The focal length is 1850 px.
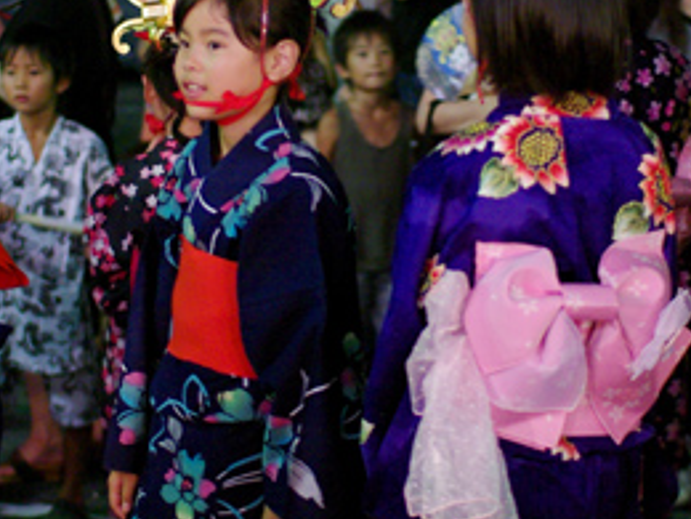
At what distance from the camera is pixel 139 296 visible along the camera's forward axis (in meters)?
3.47

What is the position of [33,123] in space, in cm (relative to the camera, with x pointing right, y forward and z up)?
(-102, 601, 44)

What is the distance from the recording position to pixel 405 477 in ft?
9.47

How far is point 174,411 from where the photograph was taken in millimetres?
3268

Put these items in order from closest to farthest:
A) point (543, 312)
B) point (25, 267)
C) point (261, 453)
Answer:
point (543, 312) < point (261, 453) < point (25, 267)

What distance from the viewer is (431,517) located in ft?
9.19

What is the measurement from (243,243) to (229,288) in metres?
0.08

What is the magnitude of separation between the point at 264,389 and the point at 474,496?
557 millimetres

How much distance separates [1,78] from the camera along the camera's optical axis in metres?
6.05

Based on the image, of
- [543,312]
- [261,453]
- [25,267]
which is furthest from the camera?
[25,267]

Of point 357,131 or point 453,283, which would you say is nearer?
point 453,283

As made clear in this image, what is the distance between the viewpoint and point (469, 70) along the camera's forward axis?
5540 millimetres

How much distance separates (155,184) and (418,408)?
1.59 meters

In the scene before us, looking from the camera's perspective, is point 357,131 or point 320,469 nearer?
point 320,469

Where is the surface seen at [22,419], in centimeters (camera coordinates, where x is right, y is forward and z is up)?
(-130, 743, -64)

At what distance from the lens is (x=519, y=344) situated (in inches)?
108

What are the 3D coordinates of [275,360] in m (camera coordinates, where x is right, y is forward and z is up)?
(-0.12, 3.14, -0.17)

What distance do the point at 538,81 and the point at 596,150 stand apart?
14 cm

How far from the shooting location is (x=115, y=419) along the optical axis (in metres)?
3.44

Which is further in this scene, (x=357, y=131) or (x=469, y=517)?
(x=357, y=131)

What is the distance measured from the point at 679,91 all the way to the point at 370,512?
4.53 ft

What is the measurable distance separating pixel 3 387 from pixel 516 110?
413 centimetres

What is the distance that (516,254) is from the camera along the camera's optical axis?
2782 mm
